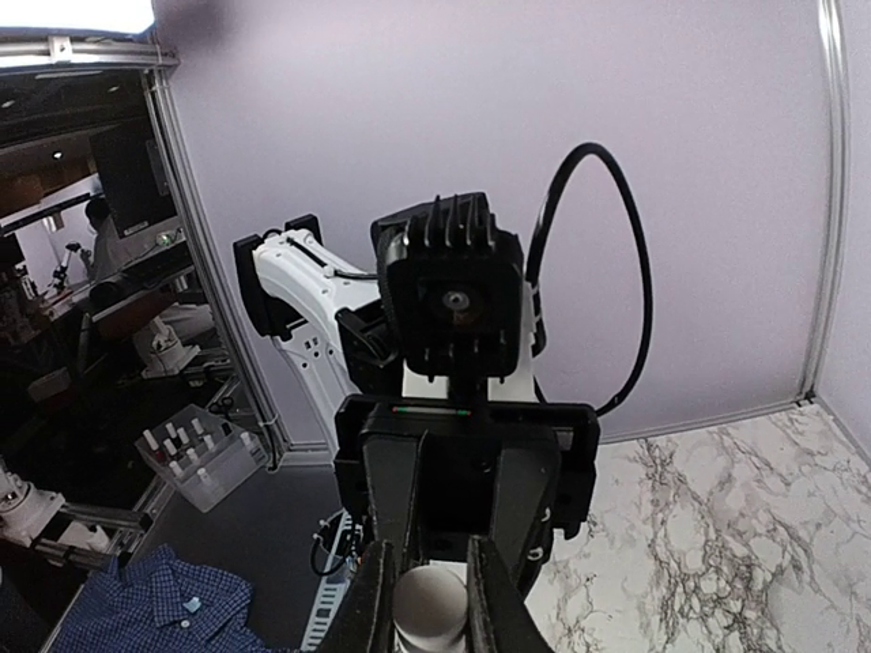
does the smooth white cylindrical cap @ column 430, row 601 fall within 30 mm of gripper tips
yes
